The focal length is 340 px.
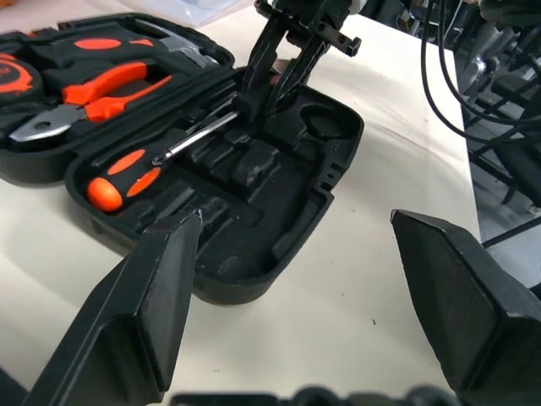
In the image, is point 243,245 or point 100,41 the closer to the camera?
point 243,245

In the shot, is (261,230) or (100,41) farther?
(100,41)

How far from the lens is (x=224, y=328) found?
0.590ft

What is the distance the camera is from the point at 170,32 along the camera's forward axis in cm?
35.8

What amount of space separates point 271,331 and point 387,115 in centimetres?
32.0

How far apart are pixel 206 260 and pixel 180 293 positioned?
0.116m

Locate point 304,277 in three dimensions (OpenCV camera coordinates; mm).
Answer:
(22, 48, 215)

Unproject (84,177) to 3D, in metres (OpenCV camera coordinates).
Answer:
(-0.113, -0.016, 0.200)

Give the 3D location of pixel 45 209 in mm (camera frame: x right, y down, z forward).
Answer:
(-140, 3, 204)

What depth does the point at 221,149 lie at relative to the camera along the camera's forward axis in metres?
0.251

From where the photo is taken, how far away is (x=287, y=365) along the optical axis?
17.4 cm

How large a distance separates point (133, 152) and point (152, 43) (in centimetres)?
16.2

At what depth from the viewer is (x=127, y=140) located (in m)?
0.227

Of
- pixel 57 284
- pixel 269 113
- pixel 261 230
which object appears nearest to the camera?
pixel 57 284

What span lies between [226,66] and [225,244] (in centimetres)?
20.6

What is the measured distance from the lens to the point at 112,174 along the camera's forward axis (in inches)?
8.08

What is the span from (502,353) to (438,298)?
0.017m

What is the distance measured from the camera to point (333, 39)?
0.253m

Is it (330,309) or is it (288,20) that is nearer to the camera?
(330,309)

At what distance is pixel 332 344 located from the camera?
18.7 centimetres

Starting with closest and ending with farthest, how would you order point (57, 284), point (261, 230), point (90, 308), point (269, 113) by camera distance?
point (90, 308)
point (57, 284)
point (261, 230)
point (269, 113)

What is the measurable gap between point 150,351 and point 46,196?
0.193 metres

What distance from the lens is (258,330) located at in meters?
0.184
